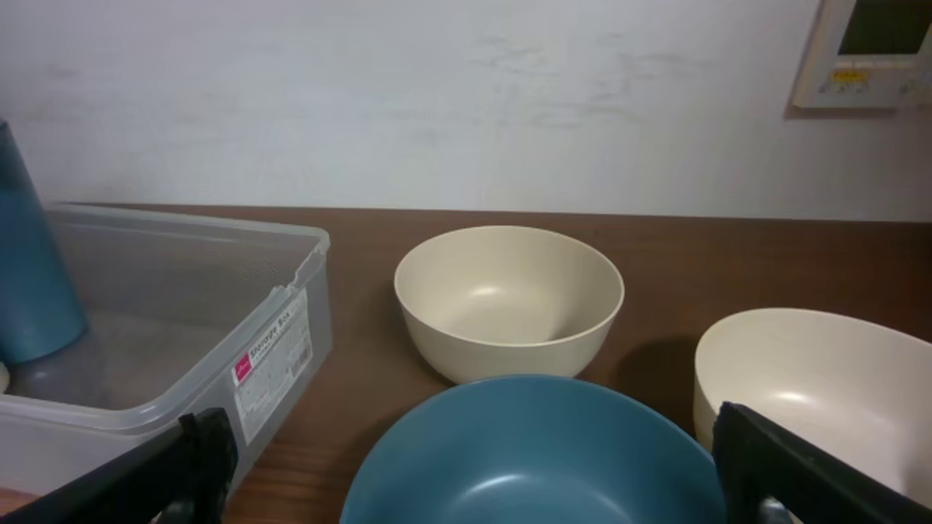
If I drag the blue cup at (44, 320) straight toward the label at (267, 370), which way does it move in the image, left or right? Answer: Right.
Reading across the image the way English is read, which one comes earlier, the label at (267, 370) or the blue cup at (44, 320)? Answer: The blue cup.
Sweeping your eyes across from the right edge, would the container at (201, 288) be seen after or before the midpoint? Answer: After.
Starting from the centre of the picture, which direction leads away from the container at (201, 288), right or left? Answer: Right.
